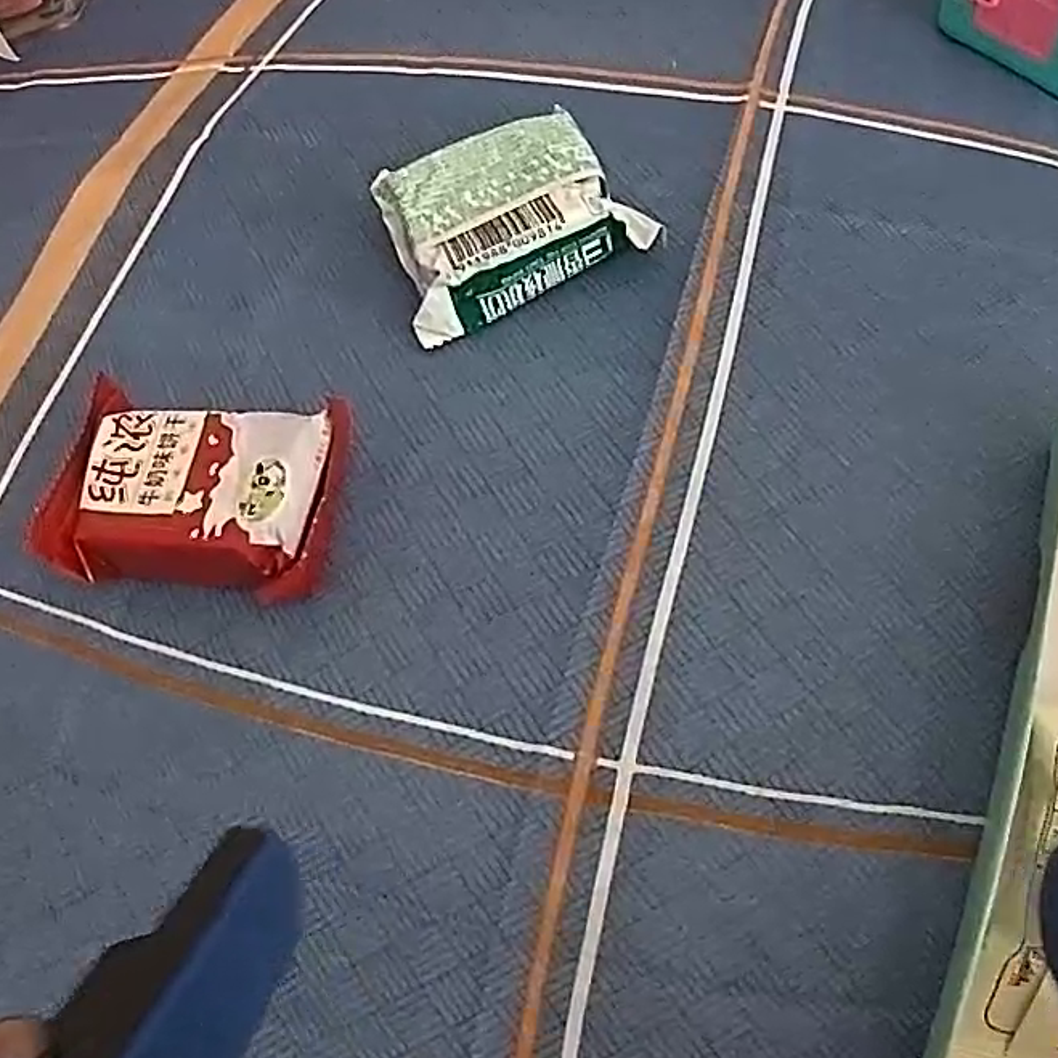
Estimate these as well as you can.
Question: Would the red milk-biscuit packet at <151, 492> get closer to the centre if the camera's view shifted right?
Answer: no

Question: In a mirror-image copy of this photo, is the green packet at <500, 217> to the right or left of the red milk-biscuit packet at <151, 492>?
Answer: left

